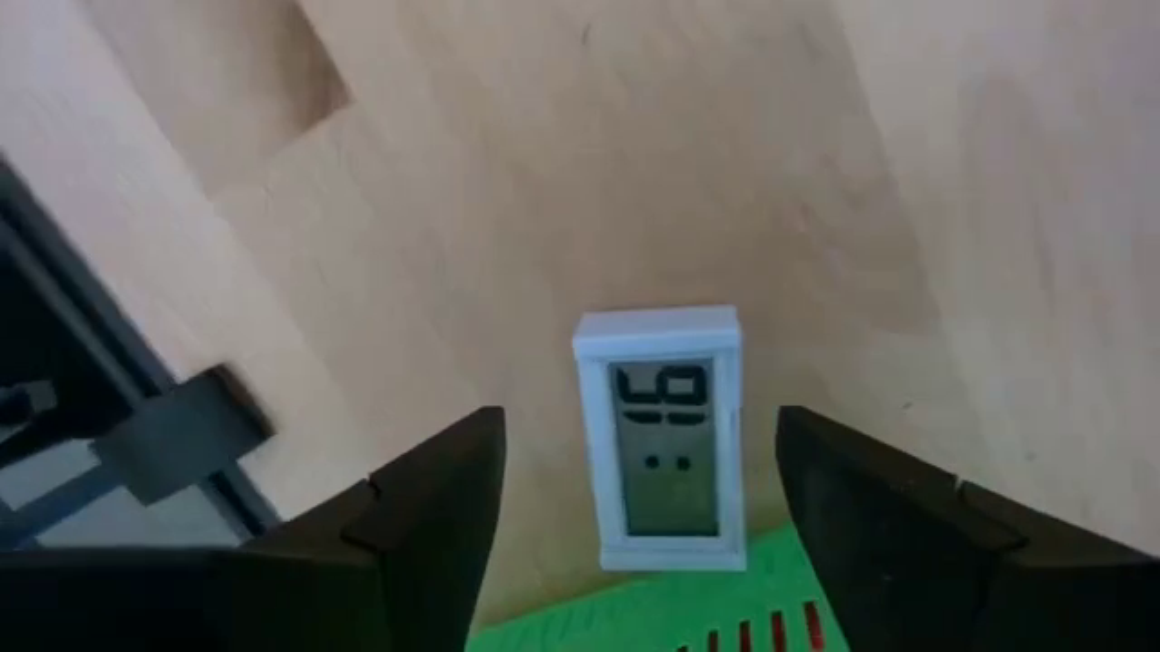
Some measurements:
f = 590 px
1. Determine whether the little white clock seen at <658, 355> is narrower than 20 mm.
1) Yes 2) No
2
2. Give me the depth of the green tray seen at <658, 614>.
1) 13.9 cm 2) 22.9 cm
1
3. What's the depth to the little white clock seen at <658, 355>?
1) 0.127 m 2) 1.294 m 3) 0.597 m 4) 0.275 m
1
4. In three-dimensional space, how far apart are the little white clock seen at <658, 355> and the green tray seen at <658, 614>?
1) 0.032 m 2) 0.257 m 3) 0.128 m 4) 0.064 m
4
